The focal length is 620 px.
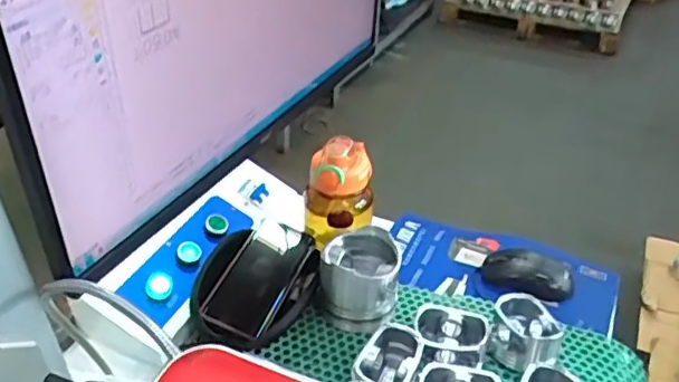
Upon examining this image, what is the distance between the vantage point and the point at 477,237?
2.794ft

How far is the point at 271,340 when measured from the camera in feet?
2.25

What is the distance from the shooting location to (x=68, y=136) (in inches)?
15.61

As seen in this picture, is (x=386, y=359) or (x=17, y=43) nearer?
(x=17, y=43)

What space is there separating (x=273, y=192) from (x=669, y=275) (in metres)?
1.19

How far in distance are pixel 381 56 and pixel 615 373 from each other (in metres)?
1.98

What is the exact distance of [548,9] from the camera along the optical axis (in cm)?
251.3

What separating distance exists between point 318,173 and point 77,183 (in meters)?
0.34

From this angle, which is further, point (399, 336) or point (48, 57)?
point (399, 336)

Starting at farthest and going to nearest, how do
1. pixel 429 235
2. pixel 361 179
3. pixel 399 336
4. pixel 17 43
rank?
pixel 429 235 > pixel 361 179 > pixel 399 336 > pixel 17 43

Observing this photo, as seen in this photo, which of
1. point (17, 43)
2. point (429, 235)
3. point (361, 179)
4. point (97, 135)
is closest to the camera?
point (17, 43)

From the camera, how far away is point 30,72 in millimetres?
354

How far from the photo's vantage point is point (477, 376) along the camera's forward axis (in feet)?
1.98

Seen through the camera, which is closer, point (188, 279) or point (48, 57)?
point (48, 57)

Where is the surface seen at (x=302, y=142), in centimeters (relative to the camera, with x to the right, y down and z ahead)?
(-12.5, -16.3, 208.7)

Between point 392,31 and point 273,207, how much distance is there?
184.1 centimetres

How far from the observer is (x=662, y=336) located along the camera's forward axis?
144.1 centimetres

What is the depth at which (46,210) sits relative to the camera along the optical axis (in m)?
0.41

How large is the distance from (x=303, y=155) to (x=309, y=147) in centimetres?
3.4

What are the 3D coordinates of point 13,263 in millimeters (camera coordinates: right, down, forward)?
(-223, 49, 427)

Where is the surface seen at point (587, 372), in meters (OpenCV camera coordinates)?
(0.264, 0.193, 0.664)

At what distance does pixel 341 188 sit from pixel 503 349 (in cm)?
24.5

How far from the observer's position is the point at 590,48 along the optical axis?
2567 mm
